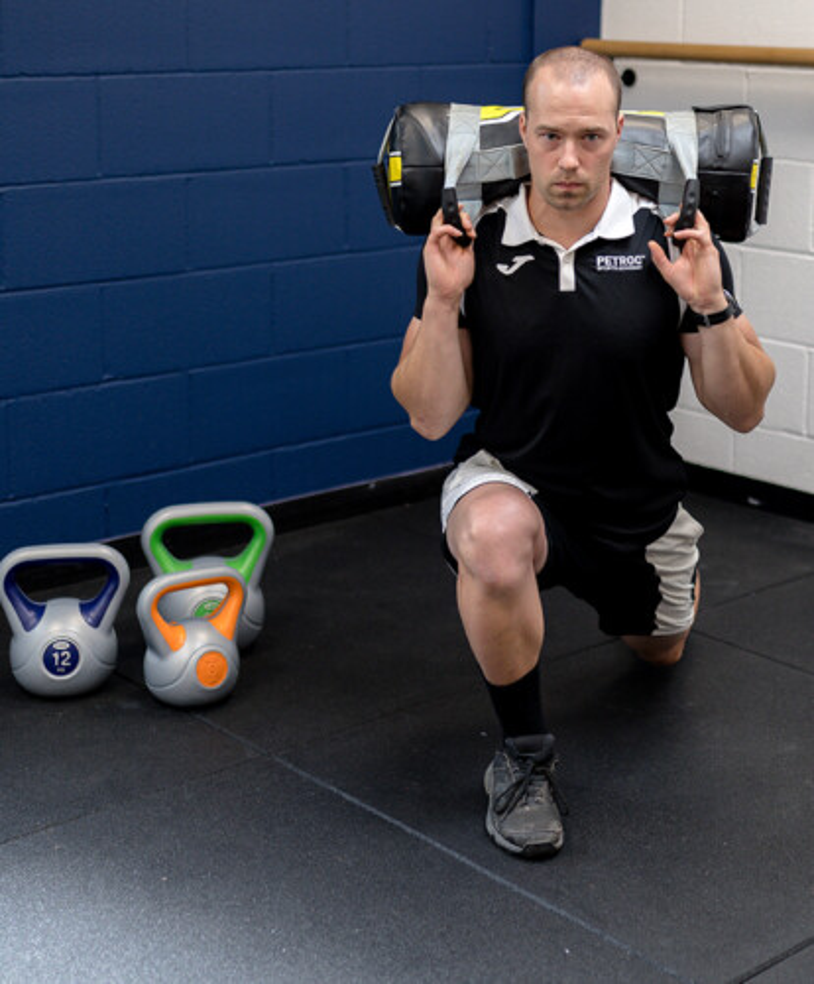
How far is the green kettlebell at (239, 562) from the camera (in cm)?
315.8
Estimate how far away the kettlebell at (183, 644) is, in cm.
290.8
